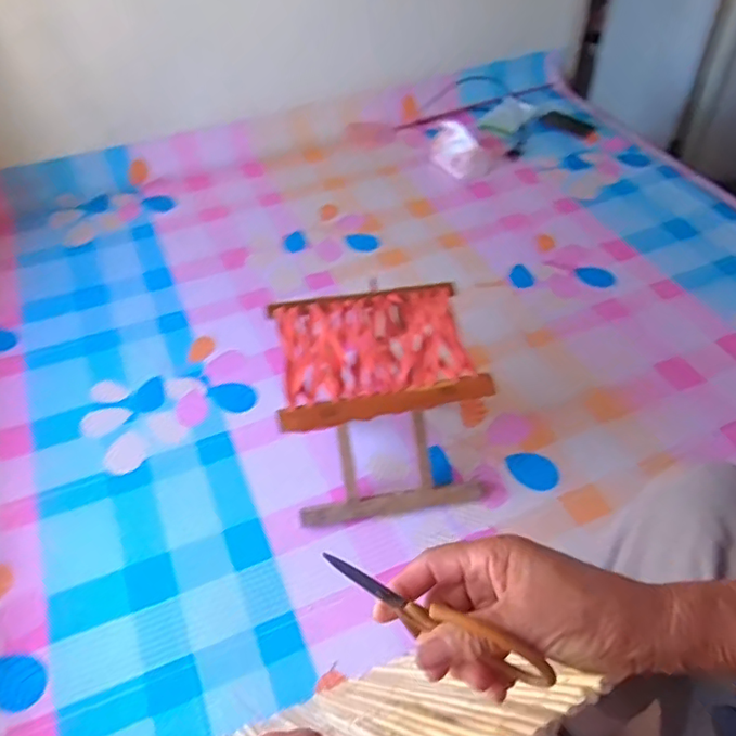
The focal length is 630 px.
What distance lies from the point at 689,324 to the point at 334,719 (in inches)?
37.30

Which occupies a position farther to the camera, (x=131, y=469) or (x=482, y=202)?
(x=482, y=202)

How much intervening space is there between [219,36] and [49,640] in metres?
1.43

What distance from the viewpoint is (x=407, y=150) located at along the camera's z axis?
5.355 feet

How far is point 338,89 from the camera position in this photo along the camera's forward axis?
1.82 metres

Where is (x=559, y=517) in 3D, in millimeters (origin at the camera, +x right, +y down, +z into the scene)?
(292, 228, 933)

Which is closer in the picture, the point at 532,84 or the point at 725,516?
the point at 725,516

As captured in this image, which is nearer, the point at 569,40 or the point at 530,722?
the point at 530,722

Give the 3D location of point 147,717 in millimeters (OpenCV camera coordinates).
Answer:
(-278, 441, 769)

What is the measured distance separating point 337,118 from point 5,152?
0.86 metres

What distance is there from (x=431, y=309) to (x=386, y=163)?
84.2 centimetres

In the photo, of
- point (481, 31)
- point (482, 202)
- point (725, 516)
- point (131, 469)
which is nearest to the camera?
point (725, 516)

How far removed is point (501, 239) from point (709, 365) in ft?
1.74

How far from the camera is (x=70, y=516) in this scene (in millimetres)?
965

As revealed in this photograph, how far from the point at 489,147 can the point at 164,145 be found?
32.65 inches

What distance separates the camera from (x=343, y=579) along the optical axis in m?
0.88

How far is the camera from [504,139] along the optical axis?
64.96 inches

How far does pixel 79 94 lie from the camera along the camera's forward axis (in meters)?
1.51

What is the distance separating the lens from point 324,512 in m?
0.94

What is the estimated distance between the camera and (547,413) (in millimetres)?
1068

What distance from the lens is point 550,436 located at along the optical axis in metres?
1.06

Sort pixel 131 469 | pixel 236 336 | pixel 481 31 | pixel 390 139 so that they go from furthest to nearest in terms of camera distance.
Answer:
1. pixel 481 31
2. pixel 390 139
3. pixel 236 336
4. pixel 131 469

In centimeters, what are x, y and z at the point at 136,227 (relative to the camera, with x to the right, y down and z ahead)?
(-53.3, -32.1, 148.1)
